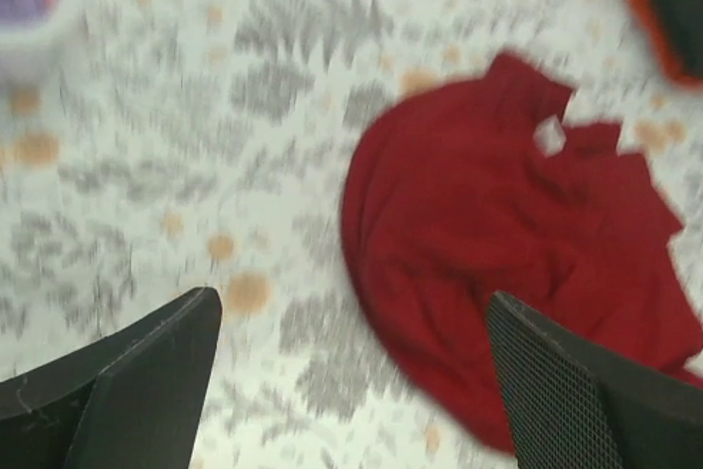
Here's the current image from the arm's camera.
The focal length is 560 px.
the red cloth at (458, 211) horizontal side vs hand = Right
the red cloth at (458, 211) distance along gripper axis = 19.6 cm
